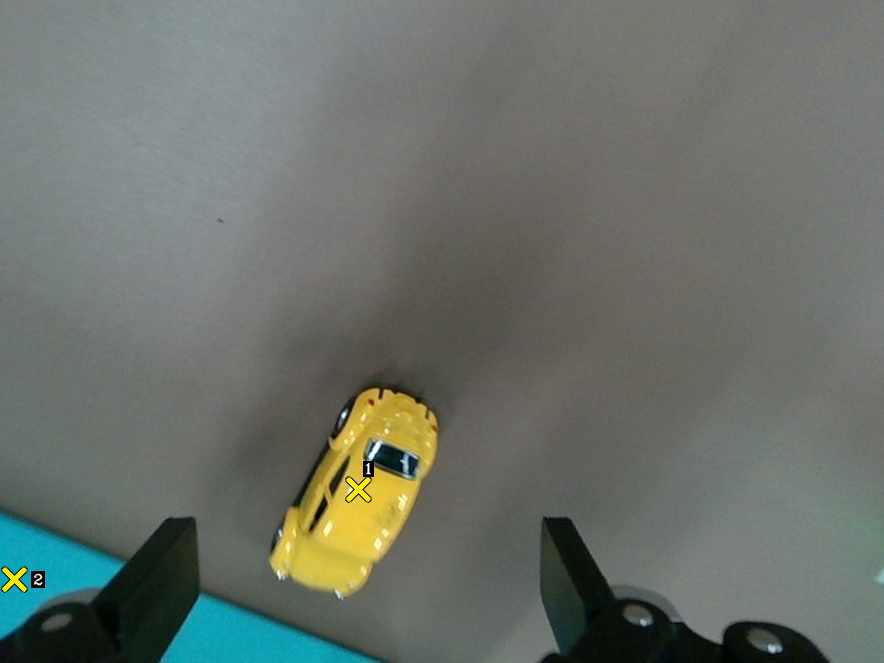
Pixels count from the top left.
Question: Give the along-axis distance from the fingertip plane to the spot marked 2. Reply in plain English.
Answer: It's 5.9 cm.

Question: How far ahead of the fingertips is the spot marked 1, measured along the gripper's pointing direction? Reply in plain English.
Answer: About 8.8 cm, forward only.

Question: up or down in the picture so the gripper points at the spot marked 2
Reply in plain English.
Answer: That's a move down.

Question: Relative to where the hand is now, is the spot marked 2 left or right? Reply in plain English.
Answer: Confirmed: left.

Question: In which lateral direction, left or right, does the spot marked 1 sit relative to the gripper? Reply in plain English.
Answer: Should be left.

